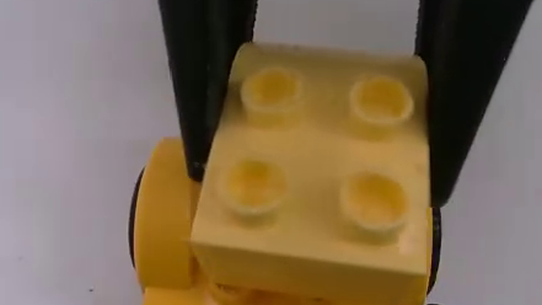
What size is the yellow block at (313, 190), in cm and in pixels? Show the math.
Physical size ≈ 4.0 cm
Edges: (306, 295), (324, 50)
Size in pixels = sqrt((324 - 306)^2 + (295 - 50)^2) = 246 px
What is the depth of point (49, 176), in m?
0.134
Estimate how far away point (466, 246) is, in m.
0.118
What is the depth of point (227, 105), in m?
0.078
